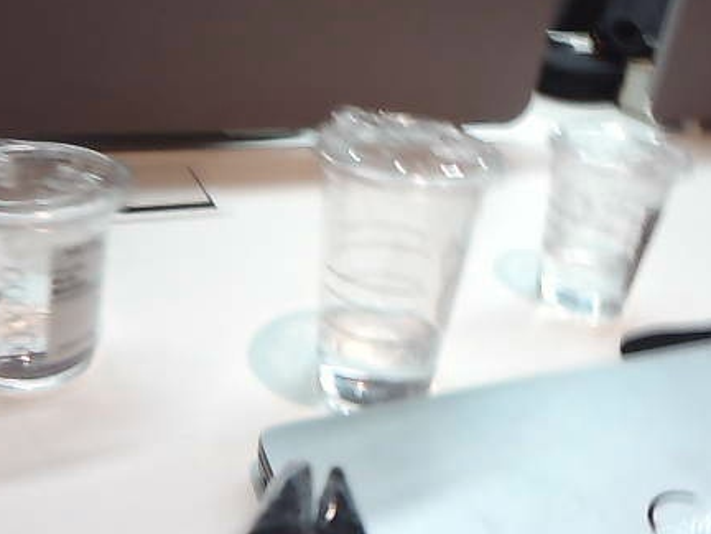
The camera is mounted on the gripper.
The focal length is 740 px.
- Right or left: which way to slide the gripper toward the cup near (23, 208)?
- left
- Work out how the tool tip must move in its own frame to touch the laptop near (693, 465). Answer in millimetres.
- 154 millimetres right, then 212 millimetres down, then 192 millimetres forward
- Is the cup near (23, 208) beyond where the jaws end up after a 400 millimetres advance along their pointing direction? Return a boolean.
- false
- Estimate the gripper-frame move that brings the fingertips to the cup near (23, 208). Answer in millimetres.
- 156 millimetres left, then 88 millimetres down, then 224 millimetres forward
